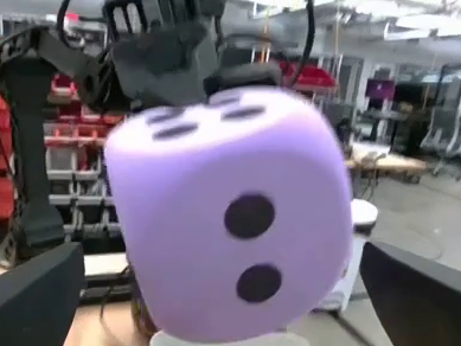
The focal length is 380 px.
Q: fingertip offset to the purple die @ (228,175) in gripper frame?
0.002 metres to the right / 0.020 metres up / 0.012 metres forward
